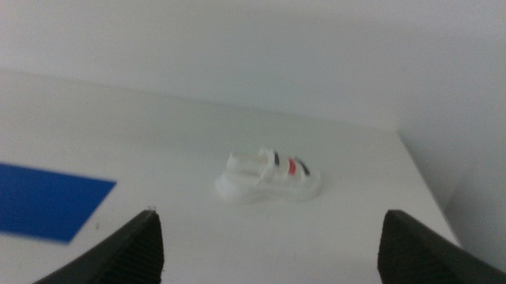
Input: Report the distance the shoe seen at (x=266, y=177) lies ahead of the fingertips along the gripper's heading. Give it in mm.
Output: 277 mm
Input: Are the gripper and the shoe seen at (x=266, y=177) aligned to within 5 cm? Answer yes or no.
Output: no
